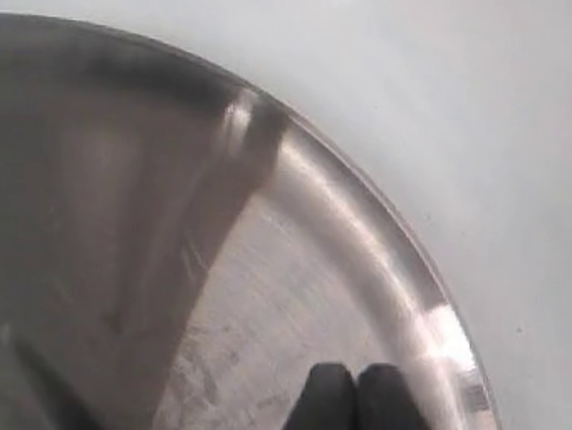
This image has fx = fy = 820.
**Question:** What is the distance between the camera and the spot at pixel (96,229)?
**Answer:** 23.3cm

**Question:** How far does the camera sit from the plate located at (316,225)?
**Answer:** 27.1cm

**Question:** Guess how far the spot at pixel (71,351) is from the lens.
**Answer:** 21.7cm

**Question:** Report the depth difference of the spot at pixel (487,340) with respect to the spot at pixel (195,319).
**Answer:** 7.1cm

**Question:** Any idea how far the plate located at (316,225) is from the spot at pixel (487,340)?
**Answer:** 9.1cm

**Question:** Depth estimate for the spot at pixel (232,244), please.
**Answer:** 25.7cm

